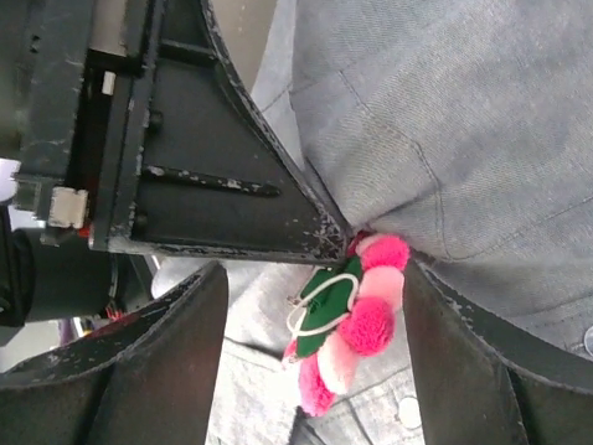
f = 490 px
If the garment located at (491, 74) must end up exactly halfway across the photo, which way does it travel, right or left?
left
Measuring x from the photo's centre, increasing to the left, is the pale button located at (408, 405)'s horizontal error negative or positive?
negative
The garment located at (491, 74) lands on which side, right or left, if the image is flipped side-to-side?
left
